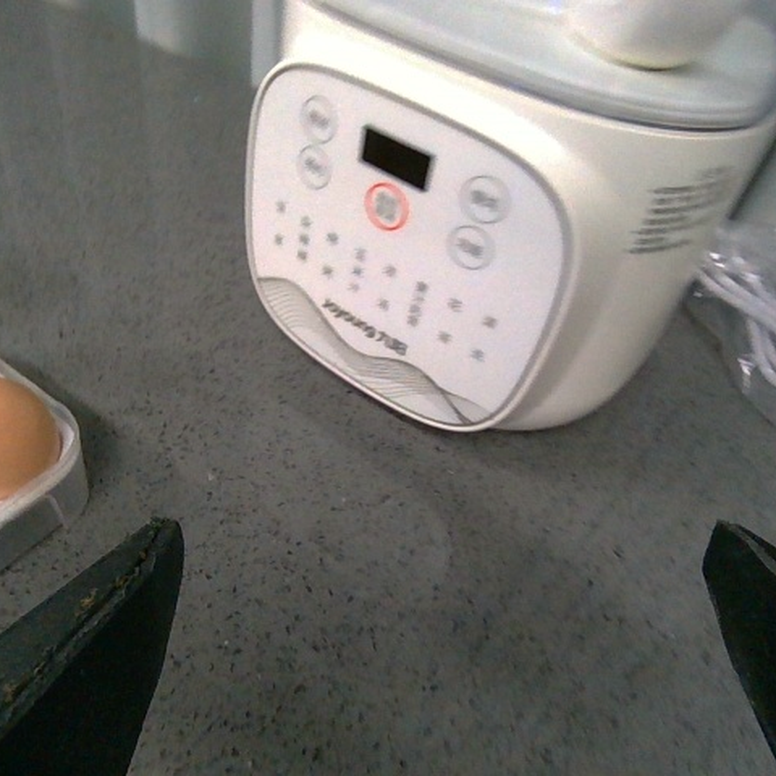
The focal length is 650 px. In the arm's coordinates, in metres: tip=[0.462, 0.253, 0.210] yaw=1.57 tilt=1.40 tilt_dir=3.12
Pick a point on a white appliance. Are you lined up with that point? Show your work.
White appliance: pixel (489, 201)
Where the gripper would land if it went straight down: below the image
Offset right in the image ≈ 0.027 m
Offset up in the image ≈ 0.144 m
Image right, in the arm's axes = (cos(yaw), sin(yaw)) = (cos(1.57), sin(1.57)) = (0.001, 1.000)
Image up, in the arm's axes = (-sin(yaw), cos(yaw)) = (-1.000, 0.001)
Move = offset right × image right + offset up × image up = 0.027 × (0.001, 1.000) + 0.144 × (-1.000, 0.001) = (-0.144, 0.027) m
Goal = tip + move = (0.462, 0.253) + (-0.144, 0.027) = (0.318, 0.280) m
Length of the move = √((-0.144)² + 0.027²) = 0.147 m
Lined up (within 0.02 m)? 0.147 ≥ 0.02, so no
